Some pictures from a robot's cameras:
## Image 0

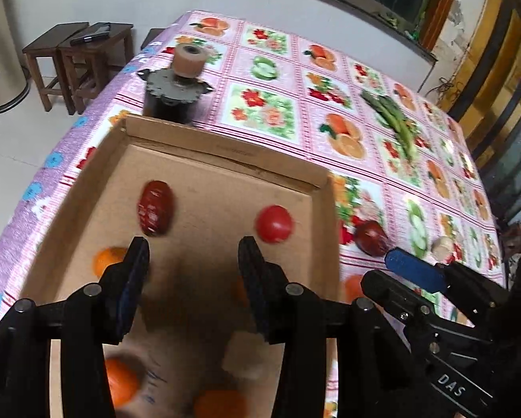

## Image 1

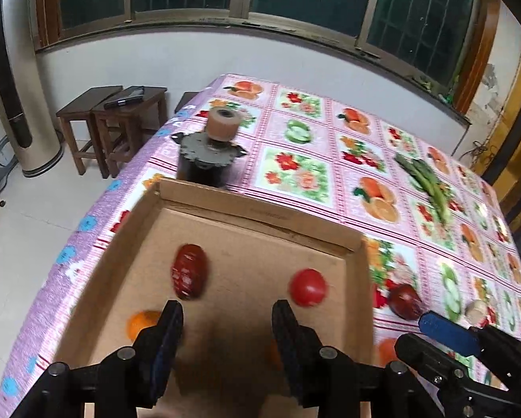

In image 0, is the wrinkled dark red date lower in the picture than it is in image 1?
no
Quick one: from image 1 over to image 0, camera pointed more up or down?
down
